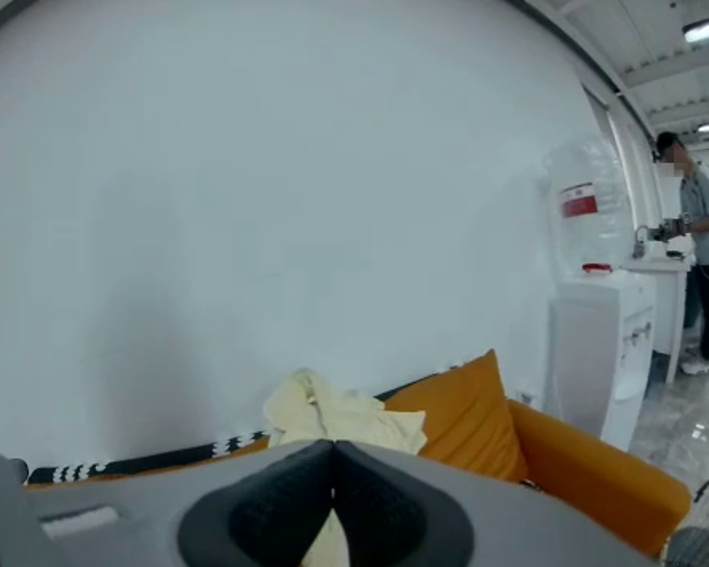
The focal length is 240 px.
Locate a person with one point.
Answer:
(698,233)

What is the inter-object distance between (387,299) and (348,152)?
15.19 inches

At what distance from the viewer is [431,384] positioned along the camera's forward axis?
538 millimetres

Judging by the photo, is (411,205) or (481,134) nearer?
(411,205)

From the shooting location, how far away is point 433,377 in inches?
22.03

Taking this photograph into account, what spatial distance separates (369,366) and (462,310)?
333mm

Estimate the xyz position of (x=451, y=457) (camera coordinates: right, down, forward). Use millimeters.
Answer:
(213, 359, 411)

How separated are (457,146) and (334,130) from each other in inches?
15.62

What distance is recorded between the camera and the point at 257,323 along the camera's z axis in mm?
510

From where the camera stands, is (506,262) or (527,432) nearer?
(527,432)

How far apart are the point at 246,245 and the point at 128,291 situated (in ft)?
0.98

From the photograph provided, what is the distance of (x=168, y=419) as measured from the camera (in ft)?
1.40

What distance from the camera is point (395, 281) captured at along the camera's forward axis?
2.042ft

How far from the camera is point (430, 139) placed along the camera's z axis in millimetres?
673

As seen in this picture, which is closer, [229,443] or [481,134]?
[229,443]

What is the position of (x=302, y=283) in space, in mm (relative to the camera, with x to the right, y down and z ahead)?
(-119, -1, 545)

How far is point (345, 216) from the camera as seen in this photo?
0.58 m

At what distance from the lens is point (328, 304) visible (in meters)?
0.56
